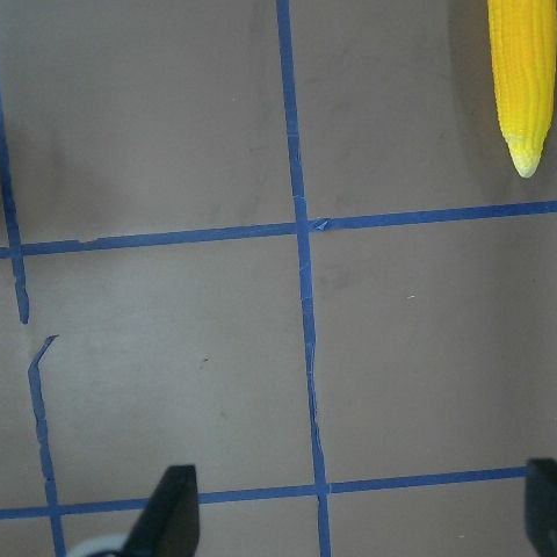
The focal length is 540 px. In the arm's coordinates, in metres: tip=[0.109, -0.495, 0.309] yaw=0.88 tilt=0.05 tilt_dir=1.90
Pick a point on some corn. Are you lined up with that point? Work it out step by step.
Corn: at (522, 26)
Spot straight below the gripper: (326, 323)
Error right in the image ~ 0.149 m
Error up in the image ~ 0.227 m
Image right, in the arm's axes = (cos(yaw), sin(yaw)) = (cos(0.88), sin(0.88)) = (0.637, 0.771)
Image up, in the arm's axes = (-sin(yaw), cos(yaw)) = (-0.771, 0.637)
Move = error right * image right + error up * image up = 0.149 * (0.637, 0.771) + 0.227 * (-0.771, 0.637) = (-0.080, 0.259) m
Target = tip + move = (0.109, -0.495) + (-0.080, 0.259) = (0.029, -0.236) m
Length of the move = sqrt((-0.080)**2 + 0.259**2) = 0.271 m
Lined up (within 0.02 m)? 0.271 >= 0.02, so no
